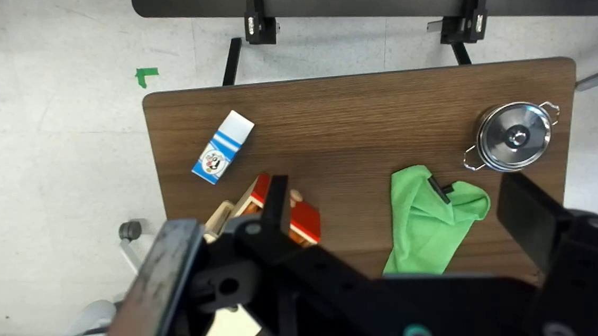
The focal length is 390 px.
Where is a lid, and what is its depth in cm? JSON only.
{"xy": [514, 131], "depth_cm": 55.5}
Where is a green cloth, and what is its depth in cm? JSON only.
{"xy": [432, 223], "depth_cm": 60.7}
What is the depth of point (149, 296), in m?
0.082
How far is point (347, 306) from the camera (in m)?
0.076
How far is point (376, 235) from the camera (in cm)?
62.9
